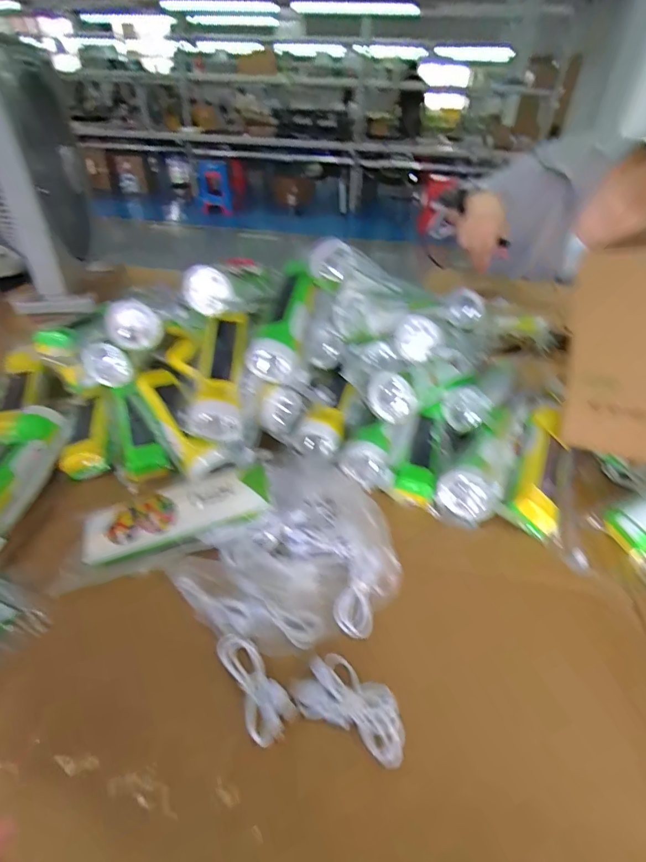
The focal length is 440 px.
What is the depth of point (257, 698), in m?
0.313
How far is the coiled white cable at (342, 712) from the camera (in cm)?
30.2
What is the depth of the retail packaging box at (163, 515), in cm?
40.6
